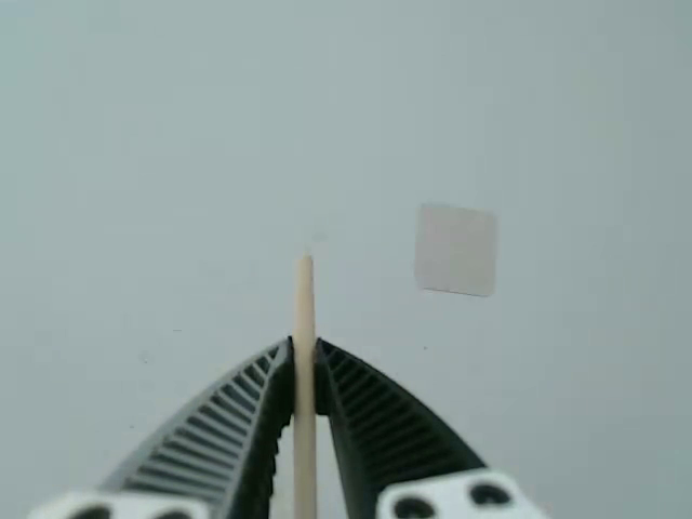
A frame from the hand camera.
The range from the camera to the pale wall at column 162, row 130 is 316 millimeters.
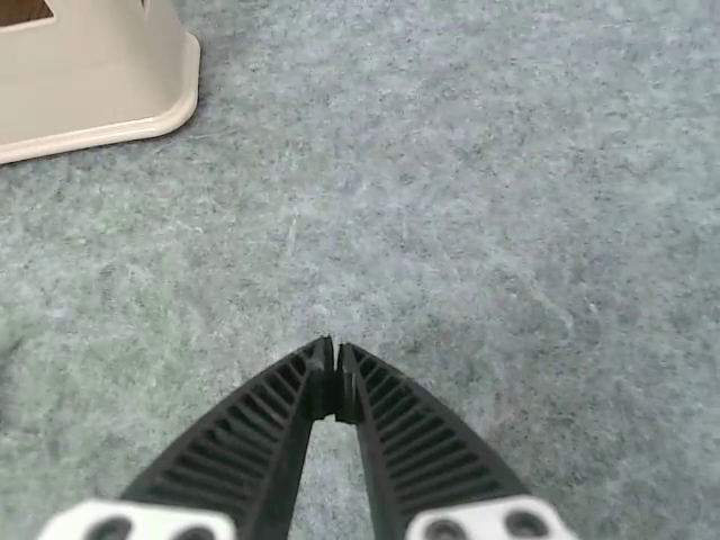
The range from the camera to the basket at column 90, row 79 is 200 millimeters.
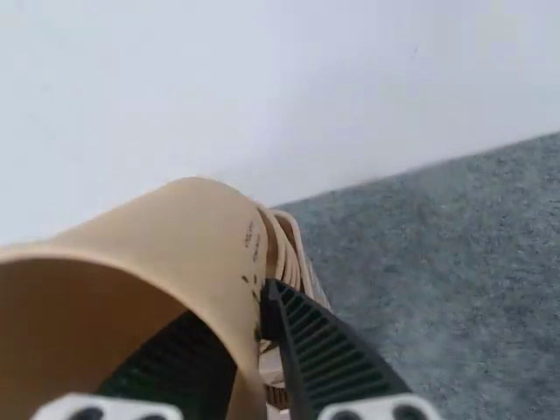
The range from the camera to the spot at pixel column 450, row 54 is 328 millimeters.
